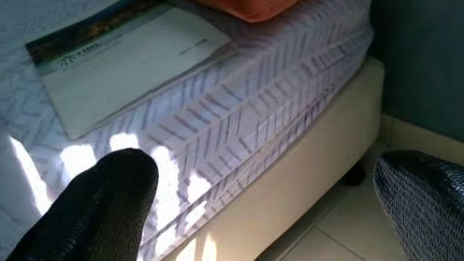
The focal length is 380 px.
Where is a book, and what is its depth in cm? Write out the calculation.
Position in the image: (98, 64)
Edges: (47, 93), (201, 19)
Size in pixels = sqrt((201 - 47)**2 + (93 - 19)**2) = 171 px
True size ~ 20.6 cm
Depth = focal length * true size / size in pixels = 380 * 20.6 / 171 = 45.8 cm
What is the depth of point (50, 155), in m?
0.37
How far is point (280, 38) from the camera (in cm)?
46.8
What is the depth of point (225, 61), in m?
0.44
